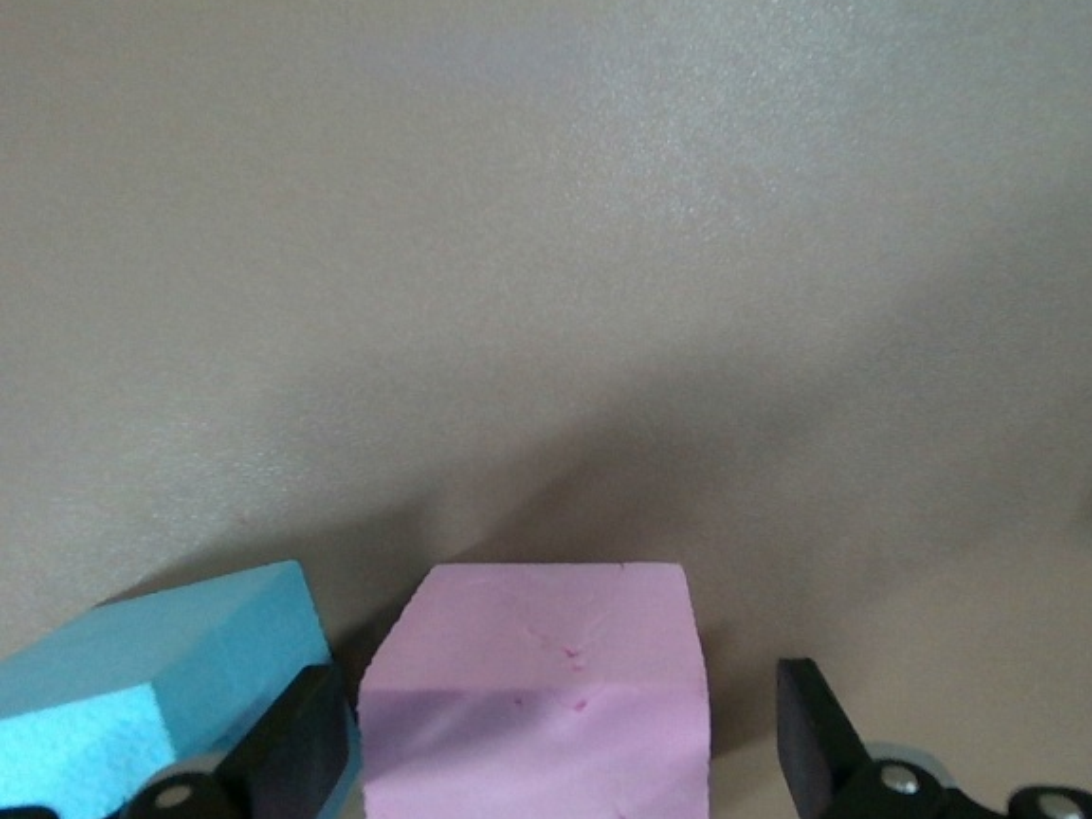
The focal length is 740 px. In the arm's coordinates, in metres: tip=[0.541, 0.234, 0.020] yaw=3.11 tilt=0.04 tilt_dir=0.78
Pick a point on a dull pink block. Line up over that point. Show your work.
Dull pink block: at (533, 698)
Going straight down, the gripper lands at: (562, 670)
Gap right in the picture ≈ -0.002 m
Gap up in the picture ≈ 0.012 m (measured parallel to the ground, though from here the point appears below the landing spot)
Picture right, in the arm's axes = (cos(yaw), sin(yaw)) = (cos(3.11), sin(3.11)) = (-1.000, 0.032)
Picture up, in the arm's axes = (-sin(yaw), cos(yaw)) = (-0.032, -1.000)
Move = gap right × picture right + gap up × picture up = -0.002 × (-1.000, 0.032) + 0.012 × (-0.032, -1.000) = (0.002, -0.012) m
Goal = tip + move = (0.541, 0.234) + (0.002, -0.012) = (0.543, 0.222) m
Length of the move = √(0.002² + (-0.012)²) = 0.012 m
Lined up to begin with (within 0.02 m)? 0.012 < 0.02, so yes
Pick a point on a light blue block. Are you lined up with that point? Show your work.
Light blue block: at (158, 679)
Going straight down, the gripper lands at: (562, 670)
Gap right in the picture ≈ -0.070 m
Gap up in the picture ≈ 0.016 m
Picture right, in the arm's axes = (cos(yaw), sin(yaw)) = (cos(3.11), sin(3.11)) = (-1.000, 0.032)
Picture up, in the arm's axes = (-sin(yaw), cos(yaw)) = (-0.032, -1.000)
Move = gap right × picture right + gap up × picture up = -0.070 × (-1.000, 0.032) + 0.016 × (-0.032, -1.000) = (0.069, -0.018) m
Goal = tip + move = (0.541, 0.234) + (0.069, -0.018) = (0.610, 0.216) m
Length of the move = √(0.069² + (-0.018)²) = 0.071 m
Lined up (within 0.02 m)? 0.071 ≥ 0.02, so no
